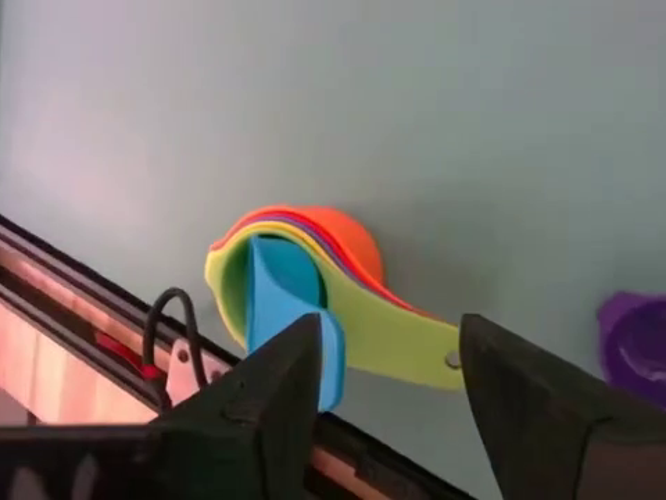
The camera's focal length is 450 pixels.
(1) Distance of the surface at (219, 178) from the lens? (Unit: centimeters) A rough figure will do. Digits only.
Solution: 30
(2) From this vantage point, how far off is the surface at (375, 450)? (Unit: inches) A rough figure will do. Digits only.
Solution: 10
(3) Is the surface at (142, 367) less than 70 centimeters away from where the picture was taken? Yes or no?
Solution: Yes
